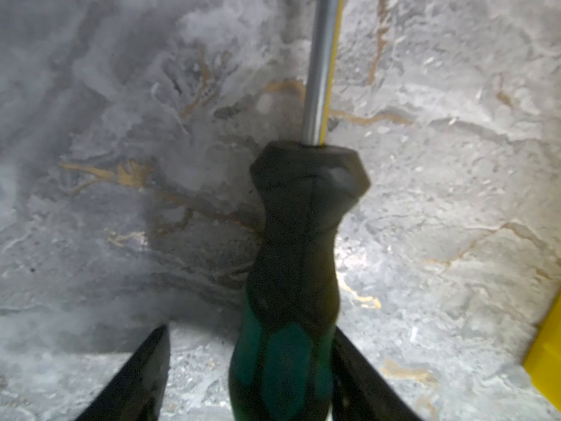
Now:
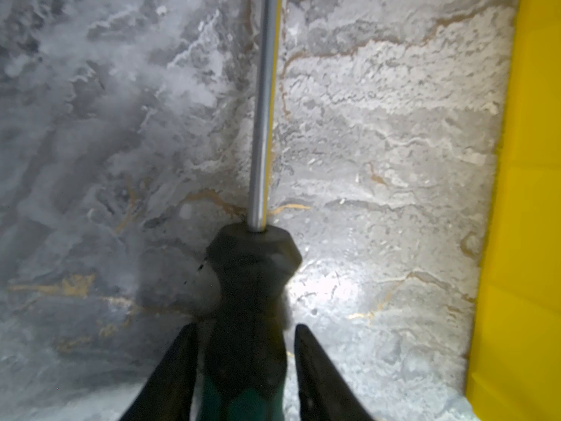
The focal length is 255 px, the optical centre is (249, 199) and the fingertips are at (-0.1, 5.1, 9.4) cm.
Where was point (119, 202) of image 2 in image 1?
[189, 79]
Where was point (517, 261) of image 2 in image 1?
out of view
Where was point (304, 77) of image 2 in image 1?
out of view
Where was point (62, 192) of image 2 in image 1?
[124, 55]
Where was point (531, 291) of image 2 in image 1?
out of view
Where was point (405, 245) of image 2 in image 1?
[511, 189]
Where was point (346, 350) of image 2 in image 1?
[409, 296]
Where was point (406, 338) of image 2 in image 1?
[478, 295]
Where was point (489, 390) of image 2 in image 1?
out of view
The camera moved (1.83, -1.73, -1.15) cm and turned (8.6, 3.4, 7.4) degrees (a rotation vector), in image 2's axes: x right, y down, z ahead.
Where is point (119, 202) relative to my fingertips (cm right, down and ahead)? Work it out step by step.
Same point in image 1: (189, 79)
Lens distortion: small, but non-square pixels can throw off triangulation
Depth by eye ≈ 8.0 cm
Right of the camera = (x − centre x) × depth / focal length = (119 − 249) × 8.0 / 255 = -4.1 cm
Down from the camera = (y − centre y) × depth / focal length = (202 − 199) × 8.0 / 255 = 0.1 cm
From the fingertips = (right, down, depth) − fingertips = (-4.1, 0.1, 8.0) − (-0.1, 5.1, 9.4) = (-4.0, -5.0, -1.4) cm
If I closed now, would that point be between the fingertips? no
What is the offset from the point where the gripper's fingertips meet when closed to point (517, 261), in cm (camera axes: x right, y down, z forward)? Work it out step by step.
Same point in image 1: out of view, so can't triangulate
Depth by eye ≈ 9.2 cm
Right of the camera = (x − centre x) × depth / focal length = (517 − 249) × 9.2 / 255 = 9.7 cm
Down from the camera = (y − centre y) × depth / focal length = (261 − 199) × 9.2 / 255 = 2.2 cm
From the fingertips = (right, down, depth) − fingertips = (9.7, 2.2, 9.2) − (-0.1, 5.1, 9.4) = (9.8, -2.9, -0.2) cm
If I closed now, would that point be between the fingertips? no
